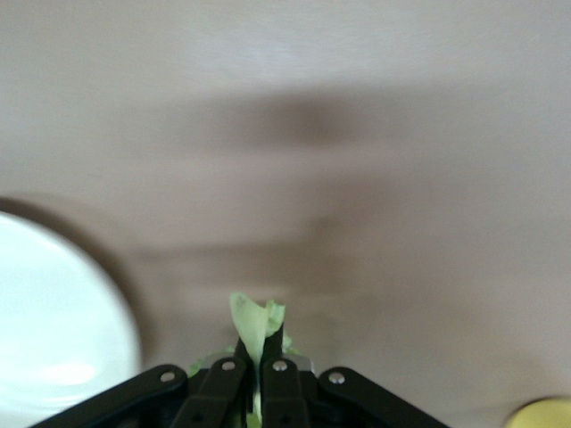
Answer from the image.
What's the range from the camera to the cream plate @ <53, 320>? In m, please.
Estimated at 0.25 meters.
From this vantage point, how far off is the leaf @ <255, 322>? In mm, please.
It's roughly 136 millimeters from the lens.
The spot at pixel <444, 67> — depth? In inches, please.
Roughly 7 inches from the viewpoint.
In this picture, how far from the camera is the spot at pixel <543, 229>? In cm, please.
Roughly 21 centimeters.
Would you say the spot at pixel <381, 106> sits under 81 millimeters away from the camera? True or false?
false
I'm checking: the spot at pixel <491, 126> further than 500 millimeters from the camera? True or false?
false
